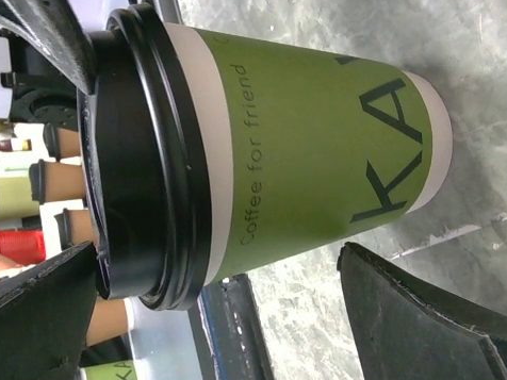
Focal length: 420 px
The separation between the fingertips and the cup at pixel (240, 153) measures 6 centimetres.
